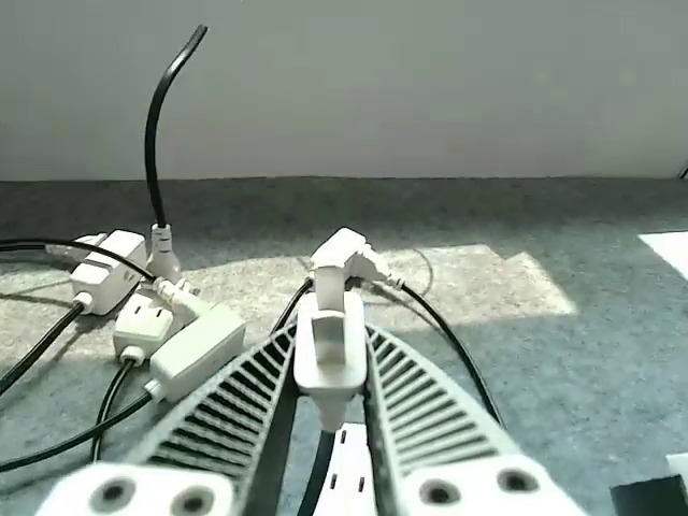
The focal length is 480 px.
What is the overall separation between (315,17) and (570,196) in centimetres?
32.8

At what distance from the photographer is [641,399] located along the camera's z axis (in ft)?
0.97

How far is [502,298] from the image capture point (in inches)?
14.14

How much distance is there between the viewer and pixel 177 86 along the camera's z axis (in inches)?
14.84

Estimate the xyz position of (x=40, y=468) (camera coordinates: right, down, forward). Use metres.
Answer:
(-0.129, 0.089, 0.206)

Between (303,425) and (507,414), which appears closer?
(303,425)

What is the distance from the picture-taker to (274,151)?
0.44 metres

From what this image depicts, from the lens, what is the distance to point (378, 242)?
1.295 feet

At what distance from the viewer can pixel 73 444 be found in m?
0.21

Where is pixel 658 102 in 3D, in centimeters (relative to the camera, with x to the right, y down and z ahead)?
(34.5, -17.1, 53.3)

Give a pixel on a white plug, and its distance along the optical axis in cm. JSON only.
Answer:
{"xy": [331, 360], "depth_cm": 11.0}

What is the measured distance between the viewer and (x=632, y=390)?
0.984ft

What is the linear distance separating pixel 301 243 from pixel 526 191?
276mm

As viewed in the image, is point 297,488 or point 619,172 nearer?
point 297,488

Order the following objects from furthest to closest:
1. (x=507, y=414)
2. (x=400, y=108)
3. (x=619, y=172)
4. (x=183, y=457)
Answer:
1. (x=619, y=172)
2. (x=400, y=108)
3. (x=507, y=414)
4. (x=183, y=457)

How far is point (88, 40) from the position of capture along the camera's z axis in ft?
1.11

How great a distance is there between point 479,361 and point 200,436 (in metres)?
0.24

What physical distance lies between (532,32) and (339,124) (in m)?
0.19
